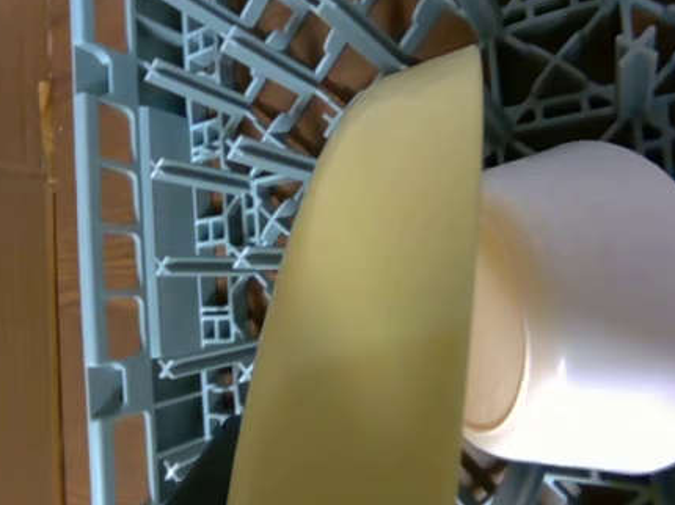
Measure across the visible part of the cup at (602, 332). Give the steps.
Physical size ≈ 9.8 cm
Edges: (592, 468), (618, 146)
Apparent size = √((618 − 592)² + (468 − 146)²) = 323 px
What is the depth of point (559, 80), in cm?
23.3
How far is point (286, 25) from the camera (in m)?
0.318
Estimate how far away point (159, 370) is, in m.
0.320
